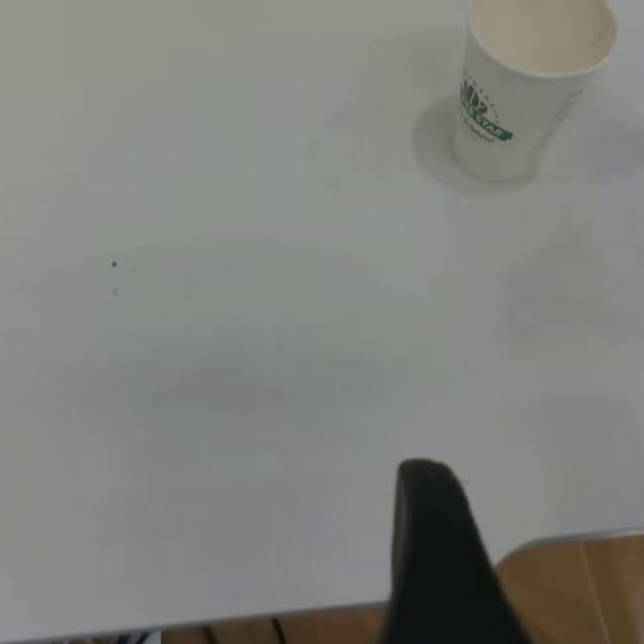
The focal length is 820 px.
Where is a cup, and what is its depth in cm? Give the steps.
Pixel: (521, 87)
Endpoints: (462, 80), (580, 95)
Apparent span = √((580 − 462)² + (95 − 80)²) = 119 px
Physical span ≈ 6.9 cm
Depth = focal length × physical span ÷ apparent span = 820 × 6.9 ÷ 119 = 47.5 cm
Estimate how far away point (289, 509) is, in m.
0.47
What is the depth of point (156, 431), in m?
0.49
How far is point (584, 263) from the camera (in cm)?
54.1
